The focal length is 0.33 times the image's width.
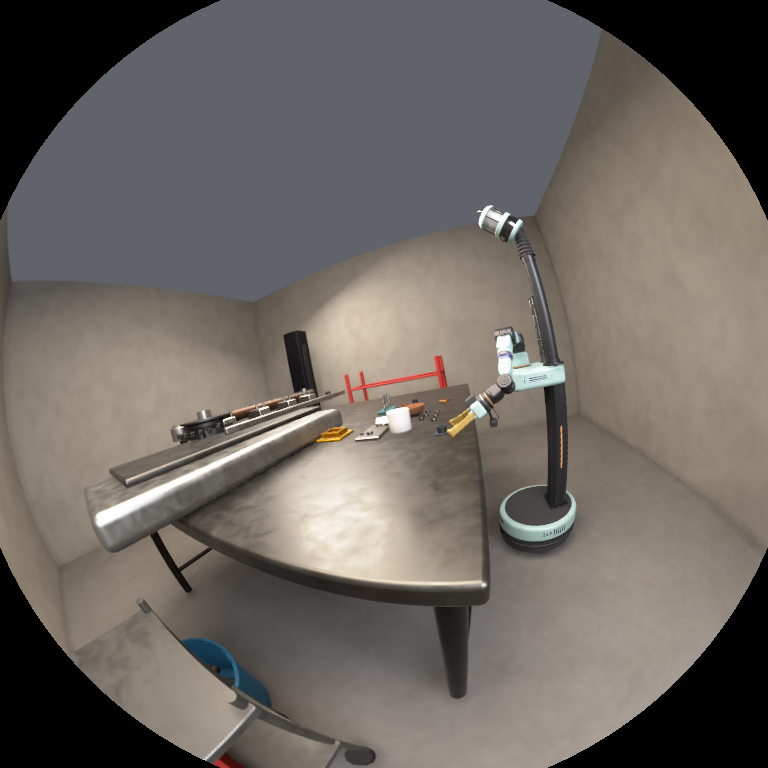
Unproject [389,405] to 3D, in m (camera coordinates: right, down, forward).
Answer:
(0.033, 0.127, 1.486)

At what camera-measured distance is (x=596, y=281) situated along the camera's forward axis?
62.07 inches

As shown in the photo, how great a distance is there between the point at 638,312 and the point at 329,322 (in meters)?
3.504

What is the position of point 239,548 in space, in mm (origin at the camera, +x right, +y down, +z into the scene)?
(-258, 293, 329)

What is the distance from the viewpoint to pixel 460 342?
2.912 metres

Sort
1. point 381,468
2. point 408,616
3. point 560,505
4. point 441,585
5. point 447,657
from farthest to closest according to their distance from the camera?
point 560,505 → point 408,616 → point 381,468 → point 447,657 → point 441,585

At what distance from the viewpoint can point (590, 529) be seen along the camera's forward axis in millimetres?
857

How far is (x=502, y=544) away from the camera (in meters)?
1.052

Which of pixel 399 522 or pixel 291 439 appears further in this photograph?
pixel 291 439

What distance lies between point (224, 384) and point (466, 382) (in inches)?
128.57

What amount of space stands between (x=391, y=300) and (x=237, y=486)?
2.891 meters

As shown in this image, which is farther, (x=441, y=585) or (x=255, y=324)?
(x=255, y=324)

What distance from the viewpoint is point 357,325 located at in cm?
328.6

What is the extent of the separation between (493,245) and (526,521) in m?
2.996

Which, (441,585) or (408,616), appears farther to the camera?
(408,616)

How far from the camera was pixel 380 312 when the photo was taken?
3.168 meters

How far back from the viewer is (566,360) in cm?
251.7

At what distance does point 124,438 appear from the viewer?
5.104 ft

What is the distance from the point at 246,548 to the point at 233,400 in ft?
11.338

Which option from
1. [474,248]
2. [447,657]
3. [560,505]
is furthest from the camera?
[474,248]

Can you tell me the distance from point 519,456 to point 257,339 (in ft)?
13.445

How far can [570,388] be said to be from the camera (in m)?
2.535

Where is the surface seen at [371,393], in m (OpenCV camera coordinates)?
(-0.166, 0.126, 3.341)
